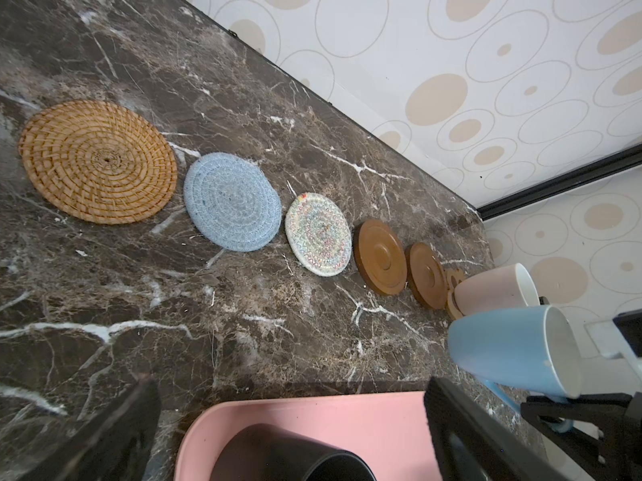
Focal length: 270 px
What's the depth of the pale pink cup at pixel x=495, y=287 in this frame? Depth: 46.7 centimeters.
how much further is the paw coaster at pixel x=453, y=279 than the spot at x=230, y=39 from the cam by 18.8 centimeters
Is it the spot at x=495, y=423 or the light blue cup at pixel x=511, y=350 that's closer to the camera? The spot at x=495, y=423 is closer.
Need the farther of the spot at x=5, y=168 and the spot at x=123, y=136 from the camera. I'd go with the spot at x=123, y=136.
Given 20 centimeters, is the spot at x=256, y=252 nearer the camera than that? No
